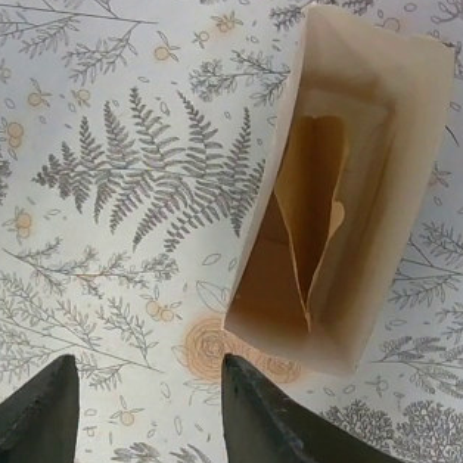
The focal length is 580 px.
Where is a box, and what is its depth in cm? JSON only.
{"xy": [364, 101], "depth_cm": 32.7}
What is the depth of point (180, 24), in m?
0.354
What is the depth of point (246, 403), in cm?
11.2
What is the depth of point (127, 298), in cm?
38.0
